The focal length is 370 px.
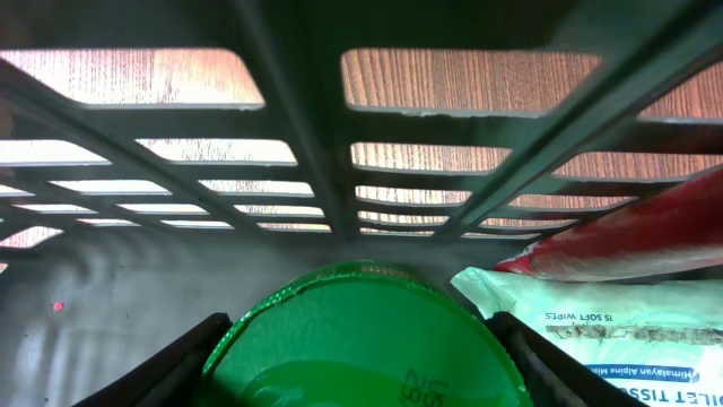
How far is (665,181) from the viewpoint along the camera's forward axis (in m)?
0.065

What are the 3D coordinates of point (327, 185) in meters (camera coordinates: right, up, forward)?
(-0.008, 0.004, 0.082)

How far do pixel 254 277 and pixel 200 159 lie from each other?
9.3 centimetres

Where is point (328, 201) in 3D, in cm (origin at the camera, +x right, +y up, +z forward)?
(-0.9, 0.1, 9.5)

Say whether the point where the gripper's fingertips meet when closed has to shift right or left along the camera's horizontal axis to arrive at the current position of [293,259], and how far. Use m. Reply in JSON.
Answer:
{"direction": "left", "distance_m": 0.028}

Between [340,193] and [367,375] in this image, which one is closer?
[367,375]

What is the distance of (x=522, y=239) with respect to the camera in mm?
137

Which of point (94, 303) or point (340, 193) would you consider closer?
point (340, 193)

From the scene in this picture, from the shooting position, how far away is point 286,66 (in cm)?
4.1

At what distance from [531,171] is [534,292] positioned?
7.8cm

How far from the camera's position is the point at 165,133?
0.193 feet

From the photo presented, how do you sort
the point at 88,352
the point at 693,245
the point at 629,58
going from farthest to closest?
the point at 88,352 > the point at 693,245 > the point at 629,58

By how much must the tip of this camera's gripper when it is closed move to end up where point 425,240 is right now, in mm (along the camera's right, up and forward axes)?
(25, 20, 44)

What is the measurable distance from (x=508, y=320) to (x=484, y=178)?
0.129 feet

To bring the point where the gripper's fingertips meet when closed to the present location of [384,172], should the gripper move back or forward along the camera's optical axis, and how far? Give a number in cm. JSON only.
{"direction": "back", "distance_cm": 2.3}

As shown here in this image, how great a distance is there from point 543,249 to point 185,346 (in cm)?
9.9

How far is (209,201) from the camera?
10.0cm

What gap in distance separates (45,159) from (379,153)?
0.216 ft

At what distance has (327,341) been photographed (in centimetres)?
6.7

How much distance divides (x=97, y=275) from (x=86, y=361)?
0.116ft

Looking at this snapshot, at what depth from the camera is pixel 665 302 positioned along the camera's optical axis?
0.122 meters

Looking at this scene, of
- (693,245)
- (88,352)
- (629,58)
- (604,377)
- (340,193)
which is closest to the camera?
(629,58)

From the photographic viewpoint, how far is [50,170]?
0.254 ft

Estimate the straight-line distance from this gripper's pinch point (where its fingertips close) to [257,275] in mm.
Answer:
73

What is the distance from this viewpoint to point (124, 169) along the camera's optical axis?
0.249ft

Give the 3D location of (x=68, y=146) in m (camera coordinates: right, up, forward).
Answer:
(-0.052, 0.010, 0.064)

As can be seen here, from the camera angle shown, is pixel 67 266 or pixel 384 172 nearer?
pixel 384 172
